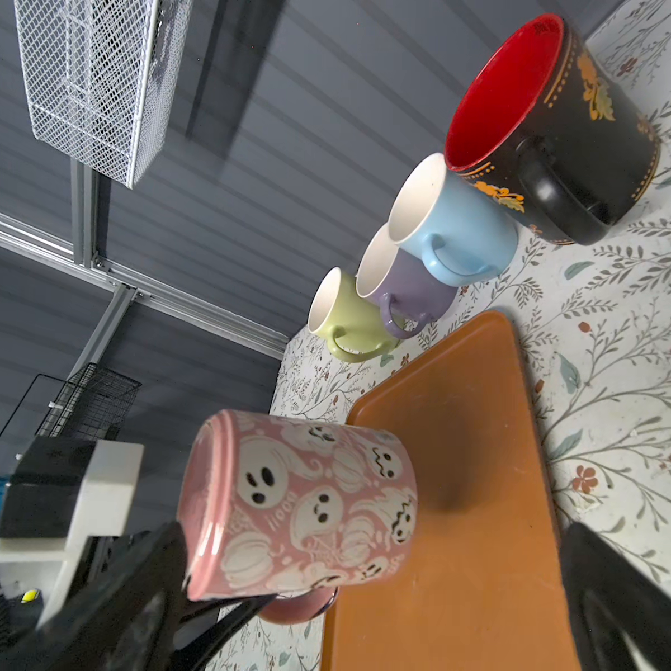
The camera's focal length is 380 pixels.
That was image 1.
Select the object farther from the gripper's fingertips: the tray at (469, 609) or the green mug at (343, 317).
The green mug.
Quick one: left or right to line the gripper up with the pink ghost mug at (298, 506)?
Left.
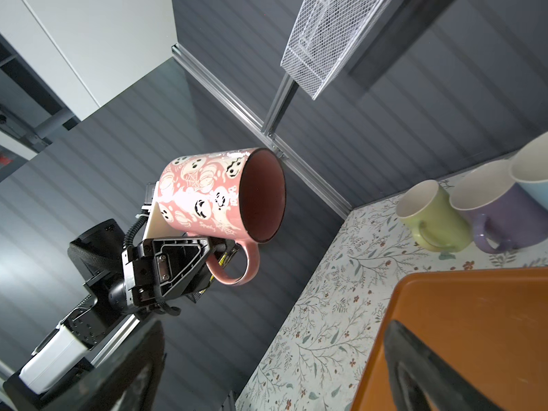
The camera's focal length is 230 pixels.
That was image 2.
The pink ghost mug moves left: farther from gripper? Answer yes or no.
Yes.
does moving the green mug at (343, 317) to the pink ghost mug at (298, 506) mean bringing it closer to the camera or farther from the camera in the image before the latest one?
Closer.
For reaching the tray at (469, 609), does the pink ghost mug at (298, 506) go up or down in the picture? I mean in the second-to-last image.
Down.
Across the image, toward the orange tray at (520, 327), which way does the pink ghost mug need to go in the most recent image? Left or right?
Right.
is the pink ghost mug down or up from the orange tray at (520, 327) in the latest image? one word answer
Up.
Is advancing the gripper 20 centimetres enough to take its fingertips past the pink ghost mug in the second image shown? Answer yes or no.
Yes.
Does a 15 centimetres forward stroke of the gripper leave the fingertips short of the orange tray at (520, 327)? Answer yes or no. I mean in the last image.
No.
